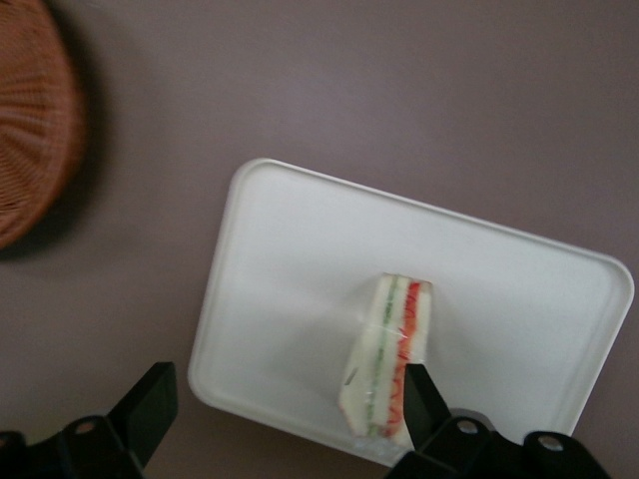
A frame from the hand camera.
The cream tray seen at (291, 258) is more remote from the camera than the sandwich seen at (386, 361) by 61 mm.
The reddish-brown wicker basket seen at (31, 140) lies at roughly 387 mm from the camera.
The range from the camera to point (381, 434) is 295 mm.
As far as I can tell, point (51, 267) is 421 mm from the camera.
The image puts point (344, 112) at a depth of 358 mm.
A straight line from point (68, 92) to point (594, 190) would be 465 mm long.
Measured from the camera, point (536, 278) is 356 mm away.
